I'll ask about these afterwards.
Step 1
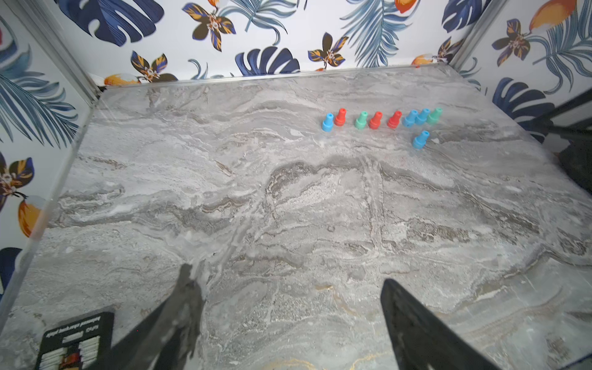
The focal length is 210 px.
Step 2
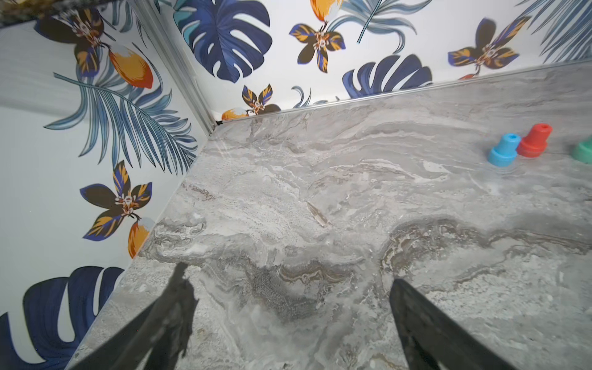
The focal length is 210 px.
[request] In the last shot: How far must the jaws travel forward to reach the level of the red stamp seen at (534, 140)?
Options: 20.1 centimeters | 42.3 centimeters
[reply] 20.1 centimeters
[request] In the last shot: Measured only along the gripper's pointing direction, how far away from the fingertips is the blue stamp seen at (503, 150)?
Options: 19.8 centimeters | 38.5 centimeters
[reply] 19.8 centimeters
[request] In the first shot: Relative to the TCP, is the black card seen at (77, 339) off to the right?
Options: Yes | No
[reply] No
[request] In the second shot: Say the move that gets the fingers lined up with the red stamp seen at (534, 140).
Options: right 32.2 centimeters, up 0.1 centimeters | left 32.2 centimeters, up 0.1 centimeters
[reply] right 32.2 centimeters, up 0.1 centimeters
